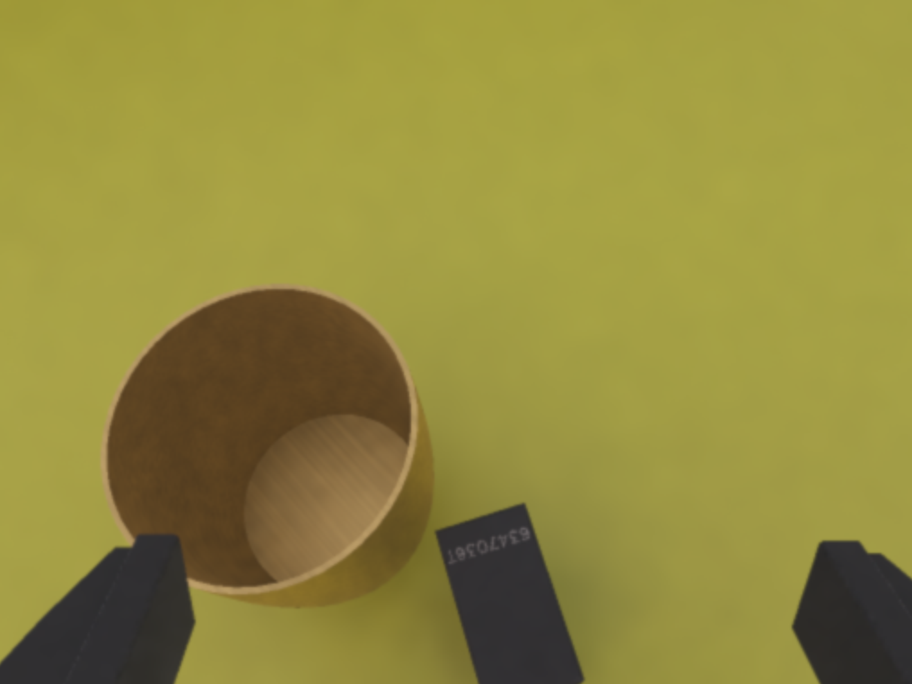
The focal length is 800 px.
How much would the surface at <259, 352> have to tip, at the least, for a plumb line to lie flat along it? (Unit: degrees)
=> 4
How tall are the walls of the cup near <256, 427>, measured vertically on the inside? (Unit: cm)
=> 6.2
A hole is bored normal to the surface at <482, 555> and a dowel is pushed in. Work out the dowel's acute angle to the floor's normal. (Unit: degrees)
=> 0
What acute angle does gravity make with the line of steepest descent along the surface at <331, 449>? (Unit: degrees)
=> 90
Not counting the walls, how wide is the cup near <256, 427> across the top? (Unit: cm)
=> 6.2
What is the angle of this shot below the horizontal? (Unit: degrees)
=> 64
